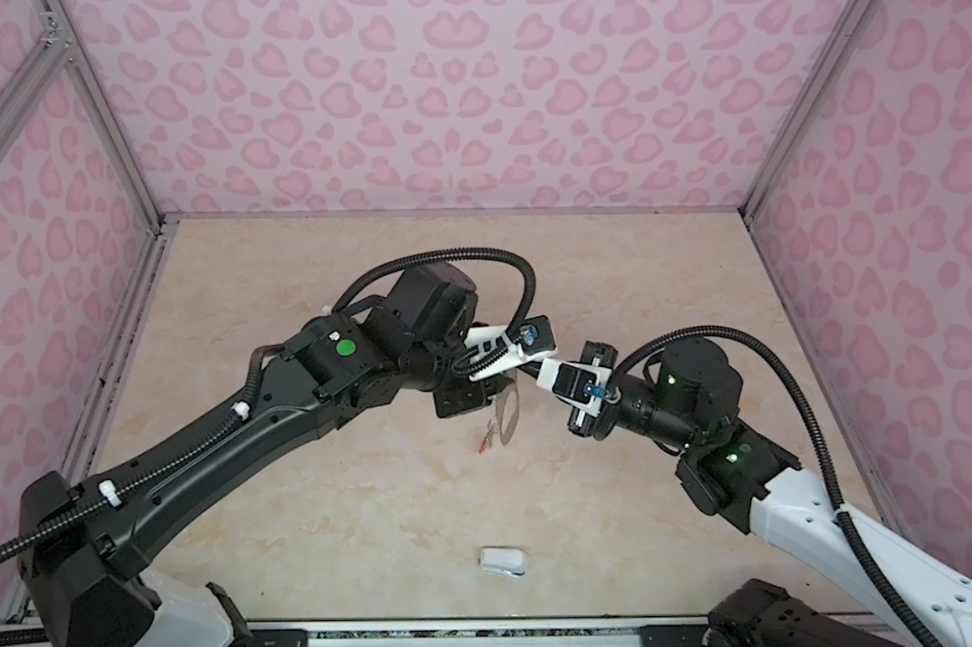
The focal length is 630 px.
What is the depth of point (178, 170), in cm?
117.9
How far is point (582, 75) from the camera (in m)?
1.035
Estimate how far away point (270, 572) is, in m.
0.823
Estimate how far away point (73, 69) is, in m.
0.980
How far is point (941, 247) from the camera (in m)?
0.830
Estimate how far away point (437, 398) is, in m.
0.650
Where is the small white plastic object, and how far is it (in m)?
(497, 559), 0.810 m
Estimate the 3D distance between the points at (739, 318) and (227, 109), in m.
0.949
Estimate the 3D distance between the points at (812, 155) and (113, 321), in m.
1.270
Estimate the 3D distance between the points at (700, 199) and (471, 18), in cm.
61.0
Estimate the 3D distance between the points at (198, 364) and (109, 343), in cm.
20.3
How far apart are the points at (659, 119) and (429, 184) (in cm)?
42.8
